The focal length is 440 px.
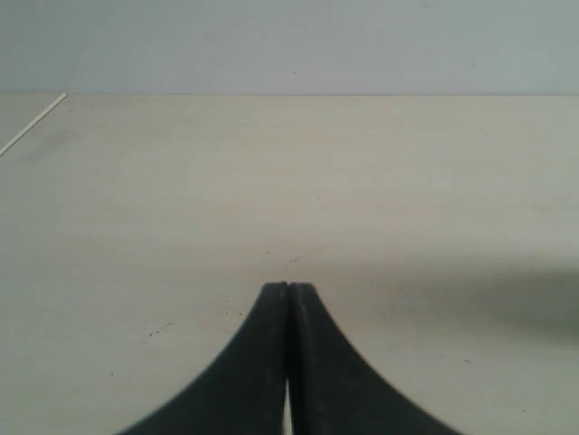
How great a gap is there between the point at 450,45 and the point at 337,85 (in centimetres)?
15.9

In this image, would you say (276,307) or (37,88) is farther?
(37,88)

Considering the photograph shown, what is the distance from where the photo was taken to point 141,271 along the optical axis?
14.56 inches

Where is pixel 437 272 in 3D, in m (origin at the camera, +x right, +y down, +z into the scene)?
(0.122, 0.061, 0.364)

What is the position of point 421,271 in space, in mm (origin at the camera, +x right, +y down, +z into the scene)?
(109, 60, 365)

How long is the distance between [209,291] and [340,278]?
105 mm

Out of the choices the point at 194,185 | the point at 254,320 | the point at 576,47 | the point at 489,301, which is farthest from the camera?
the point at 576,47

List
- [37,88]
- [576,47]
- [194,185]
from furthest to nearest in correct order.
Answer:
[37,88] → [576,47] → [194,185]

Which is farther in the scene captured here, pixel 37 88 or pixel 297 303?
pixel 37 88

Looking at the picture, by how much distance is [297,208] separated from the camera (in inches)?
17.15

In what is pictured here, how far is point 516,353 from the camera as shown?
302 millimetres

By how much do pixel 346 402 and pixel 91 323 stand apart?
0.31 metres

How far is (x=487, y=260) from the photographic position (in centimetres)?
37.5

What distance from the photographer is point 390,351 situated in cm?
30.5

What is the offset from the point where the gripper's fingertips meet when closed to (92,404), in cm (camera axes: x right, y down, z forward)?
(-12.2, 9.6, 15.8)

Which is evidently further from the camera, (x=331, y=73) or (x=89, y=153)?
(x=331, y=73)

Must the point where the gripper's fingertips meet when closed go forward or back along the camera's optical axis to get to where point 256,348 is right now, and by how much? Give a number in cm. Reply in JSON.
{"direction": "back", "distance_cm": 3.7}

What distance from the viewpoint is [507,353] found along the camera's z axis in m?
0.30

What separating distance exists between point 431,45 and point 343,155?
8.83 inches

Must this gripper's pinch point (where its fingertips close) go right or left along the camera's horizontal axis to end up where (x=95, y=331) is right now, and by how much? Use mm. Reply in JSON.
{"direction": "left", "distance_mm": 140}

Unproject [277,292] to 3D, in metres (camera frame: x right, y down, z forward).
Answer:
(-0.003, 0.023, 0.109)

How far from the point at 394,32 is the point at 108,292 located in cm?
48.0

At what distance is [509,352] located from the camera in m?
0.30

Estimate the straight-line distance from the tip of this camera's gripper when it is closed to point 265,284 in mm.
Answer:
231

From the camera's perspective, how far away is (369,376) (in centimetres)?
7.5

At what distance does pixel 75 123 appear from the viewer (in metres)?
0.59

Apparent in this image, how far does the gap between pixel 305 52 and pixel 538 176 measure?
33.4 cm
